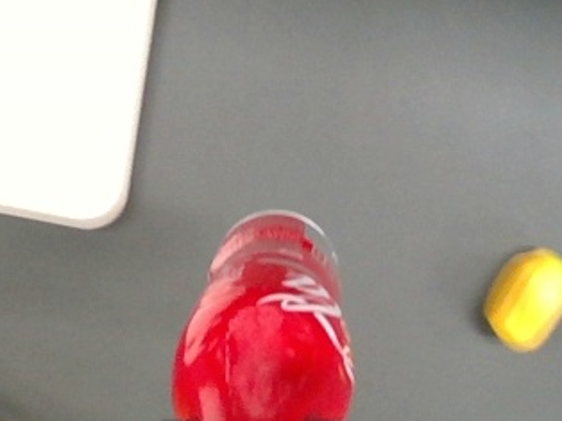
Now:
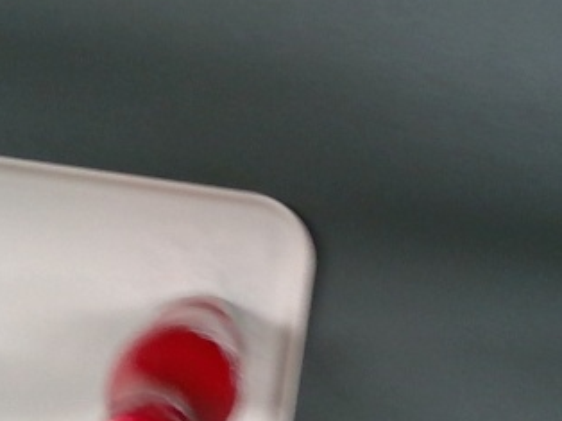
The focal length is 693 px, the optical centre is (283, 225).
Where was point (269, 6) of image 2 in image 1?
out of view
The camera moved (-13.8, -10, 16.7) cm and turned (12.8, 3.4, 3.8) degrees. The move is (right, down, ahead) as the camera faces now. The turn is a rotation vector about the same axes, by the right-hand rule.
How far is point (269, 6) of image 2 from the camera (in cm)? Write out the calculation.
Match in image 1: out of view, so can't triangulate
Estimated depth ≈ 38.3 cm
